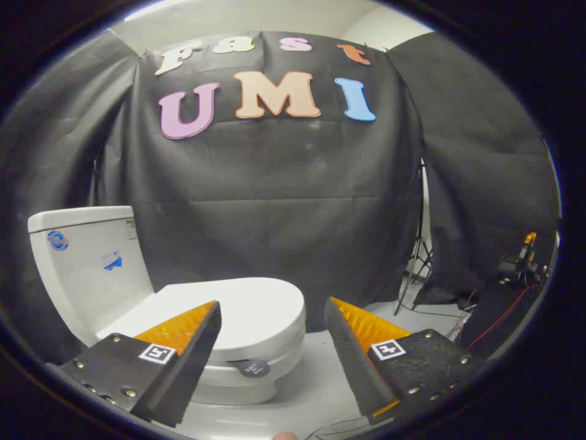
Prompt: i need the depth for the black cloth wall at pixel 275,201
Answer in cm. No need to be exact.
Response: 90 centimeters

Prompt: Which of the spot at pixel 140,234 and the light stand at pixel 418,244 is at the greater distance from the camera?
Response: The light stand at pixel 418,244

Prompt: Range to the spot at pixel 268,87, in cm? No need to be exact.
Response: 86 centimeters

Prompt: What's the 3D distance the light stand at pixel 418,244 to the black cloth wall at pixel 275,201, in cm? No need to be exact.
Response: 83 centimeters

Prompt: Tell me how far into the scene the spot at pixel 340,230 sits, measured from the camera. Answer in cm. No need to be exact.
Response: 92 centimeters

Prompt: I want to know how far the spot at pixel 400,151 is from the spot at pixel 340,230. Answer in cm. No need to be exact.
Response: 63 centimeters

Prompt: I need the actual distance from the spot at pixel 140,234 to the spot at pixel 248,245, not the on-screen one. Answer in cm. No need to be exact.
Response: 60 centimeters

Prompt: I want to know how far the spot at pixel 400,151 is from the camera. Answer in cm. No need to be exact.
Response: 95 centimeters

